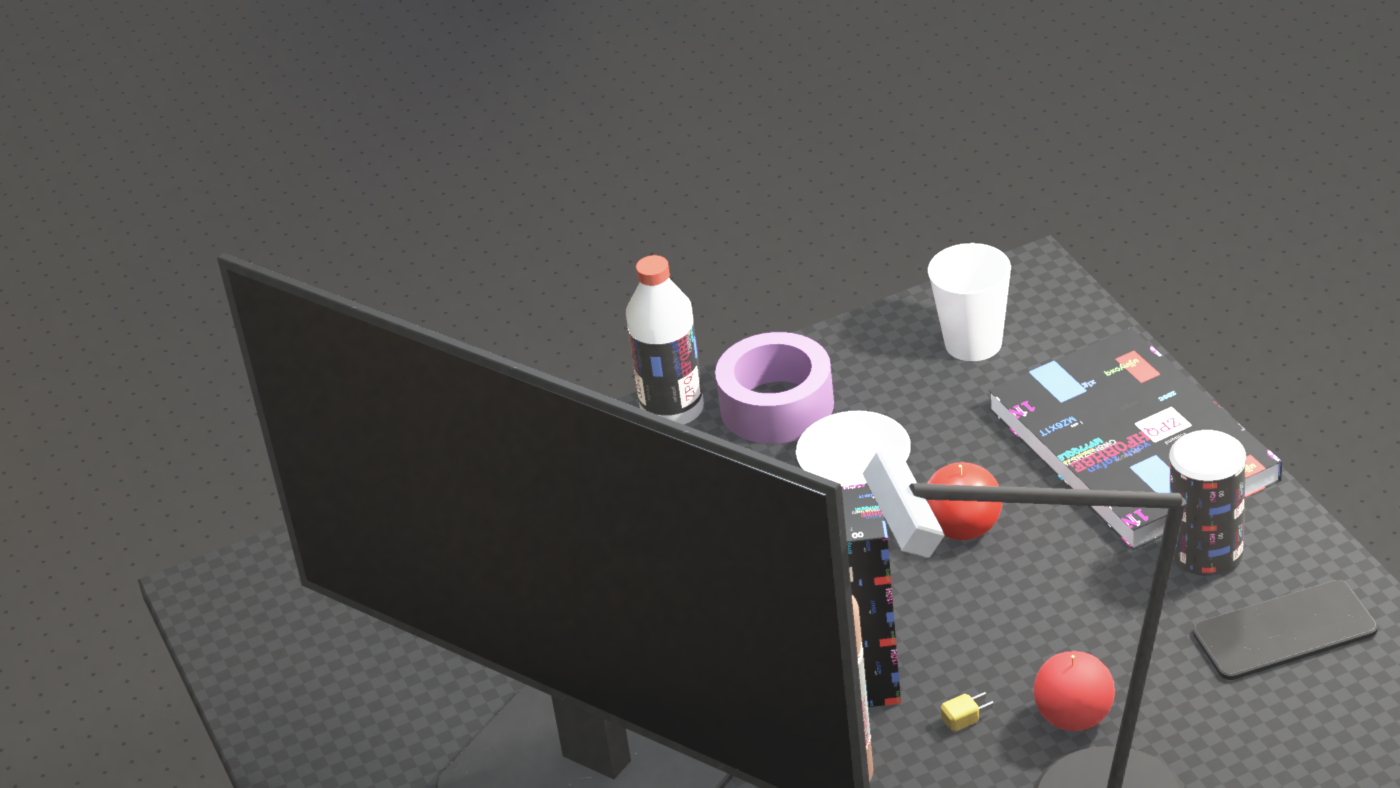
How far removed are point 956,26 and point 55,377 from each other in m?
1.544

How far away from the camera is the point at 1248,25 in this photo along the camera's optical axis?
15.242 ft

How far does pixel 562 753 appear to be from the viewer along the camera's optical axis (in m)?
2.508

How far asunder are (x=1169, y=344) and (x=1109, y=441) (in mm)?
1362

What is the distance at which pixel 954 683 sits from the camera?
2.544 metres

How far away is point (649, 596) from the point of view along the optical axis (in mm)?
2272

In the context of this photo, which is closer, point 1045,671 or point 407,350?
point 407,350

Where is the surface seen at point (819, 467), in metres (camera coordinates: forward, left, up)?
(2.771, -0.113, -0.070)

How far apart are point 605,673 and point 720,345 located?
181.2 centimetres

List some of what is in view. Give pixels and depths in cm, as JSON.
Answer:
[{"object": "phone", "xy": [1284, 629], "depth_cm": 254.2}]

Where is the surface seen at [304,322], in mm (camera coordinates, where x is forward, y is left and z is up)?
(2328, 315, 57)

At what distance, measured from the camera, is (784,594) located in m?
2.166

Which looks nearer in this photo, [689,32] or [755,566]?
[755,566]

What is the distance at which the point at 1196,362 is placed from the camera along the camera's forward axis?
13.202 ft

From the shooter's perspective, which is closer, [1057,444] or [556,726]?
[556,726]

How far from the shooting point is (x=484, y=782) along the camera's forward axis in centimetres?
249.7

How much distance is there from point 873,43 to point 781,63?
154 millimetres

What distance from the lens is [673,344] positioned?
2785 mm
